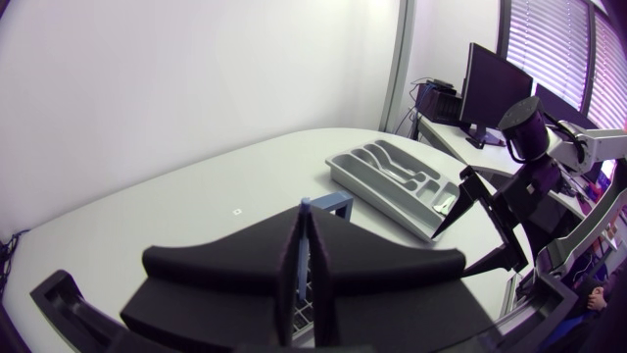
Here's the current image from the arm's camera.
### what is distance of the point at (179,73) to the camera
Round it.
Its depth is about 49 centimeters.

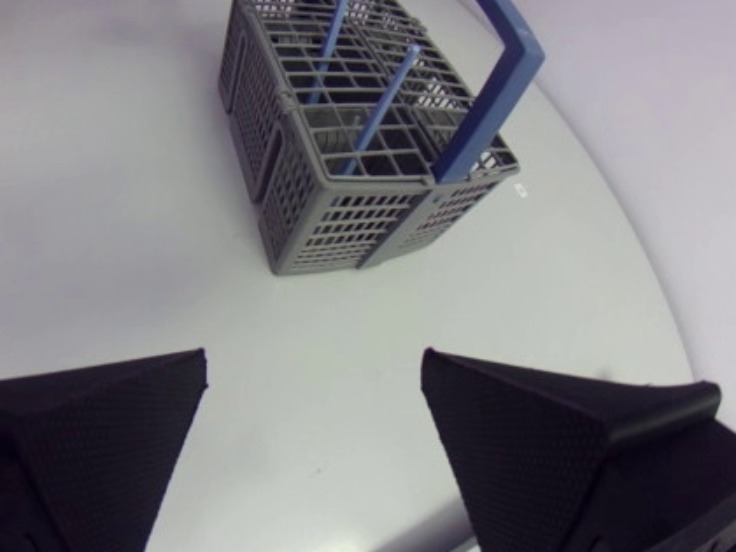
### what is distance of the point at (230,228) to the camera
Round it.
Its depth is about 28 centimeters.

